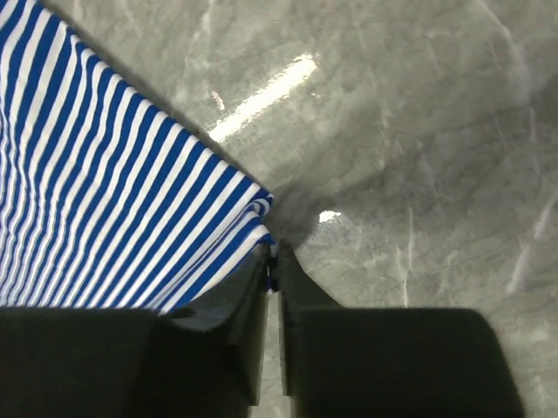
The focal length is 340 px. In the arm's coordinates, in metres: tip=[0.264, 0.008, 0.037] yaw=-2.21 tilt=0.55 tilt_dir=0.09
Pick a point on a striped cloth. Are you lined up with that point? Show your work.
Striped cloth: pixel (123, 213)
Going straight down, the gripper lands at: (297, 220)
Offset right in the picture ≈ -0.108 m
Offset up in the picture ≈ -0.013 m (measured in the arm's xy plane; from this camera angle, the point appears above the landing spot)
Picture right, in the arm's axes = (cos(yaw), sin(yaw)) = (cos(-2.21), sin(-2.21)) = (-0.597, -0.803)
Picture up, in the arm's axes = (-sin(yaw), cos(yaw)) = (0.803, -0.597)
Move = offset right × picture right + offset up × picture up = -0.108 × (-0.597, -0.803) + (-0.013) × (0.803, -0.597) = (0.054, 0.094) m
New position = tip + move = (0.264, 0.008) + (0.054, 0.094) = (0.318, 0.102) m
Distance to move = √(0.054² + 0.094²) = 0.108 m
Lined up (within 0.02 m)? 0.108 ≥ 0.02, so no
